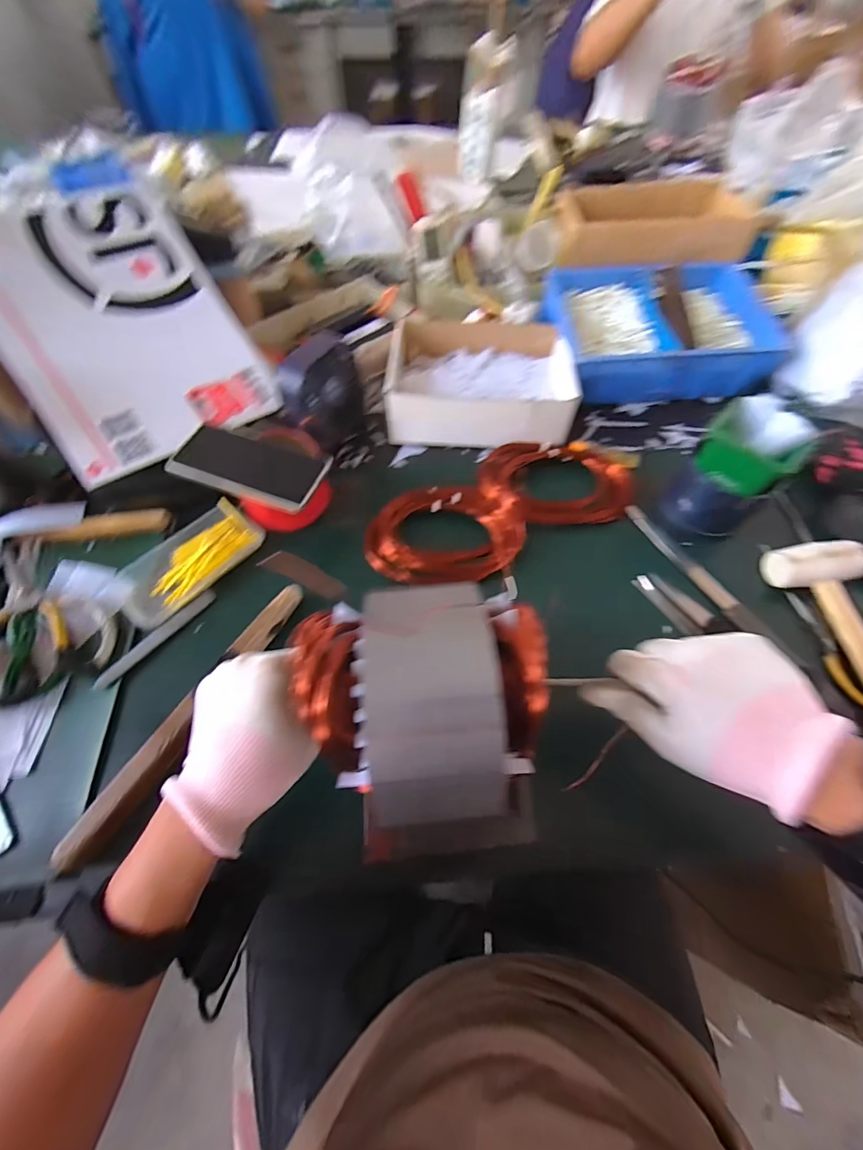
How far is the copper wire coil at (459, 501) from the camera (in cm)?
50.6
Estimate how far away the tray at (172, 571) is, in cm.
47.6
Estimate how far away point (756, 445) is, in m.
0.418
